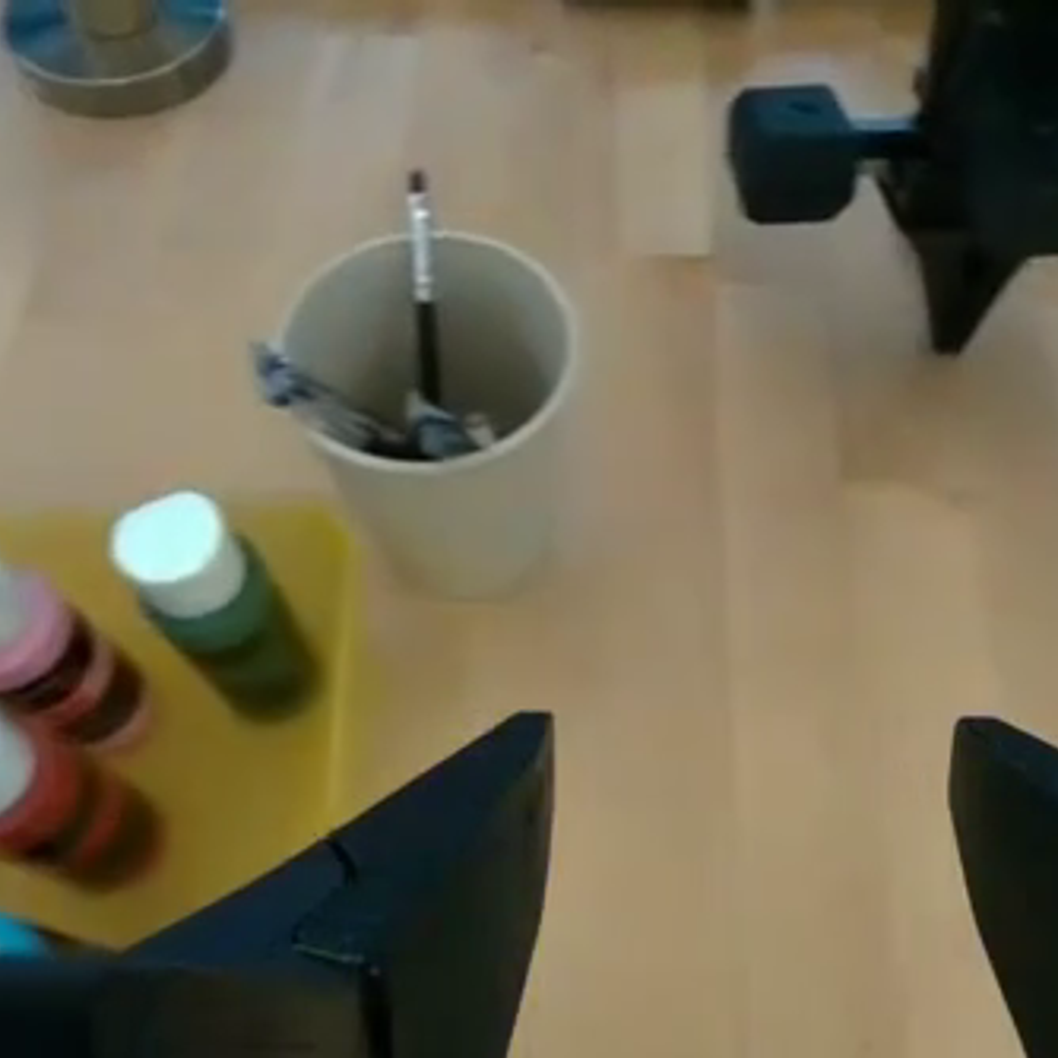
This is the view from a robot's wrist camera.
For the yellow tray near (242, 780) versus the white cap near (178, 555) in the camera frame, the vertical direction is down.
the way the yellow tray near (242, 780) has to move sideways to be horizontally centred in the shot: right.
